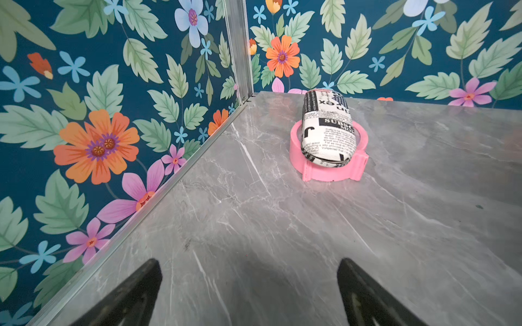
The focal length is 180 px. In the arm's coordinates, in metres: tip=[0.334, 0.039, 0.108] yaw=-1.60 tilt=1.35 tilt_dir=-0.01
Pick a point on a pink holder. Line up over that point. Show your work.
Pink holder: pixel (321, 173)
Where the gripper would land: (263, 320)
Offset right in the image ≈ 0.088 m
Offset up in the image ≈ 0.141 m
Image right, in the arm's axes = (cos(yaw), sin(yaw)) = (cos(-1.60), sin(-1.60)) = (-0.029, -1.000)
Image up, in the arm's axes = (-sin(yaw), cos(yaw)) = (1.000, -0.029)
Move = offset right * image right + offset up * image up = 0.088 * (-0.029, -1.000) + 0.141 * (1.000, -0.029) = (0.138, -0.092) m
Target = tip + move = (0.334, 0.039) + (0.138, -0.092) = (0.472, -0.053) m
Distance to move = sqrt(0.138^2 + (-0.092)^2) = 0.166 m
Lined up to begin with (within 0.02 m)? 0.166 >= 0.02, so no
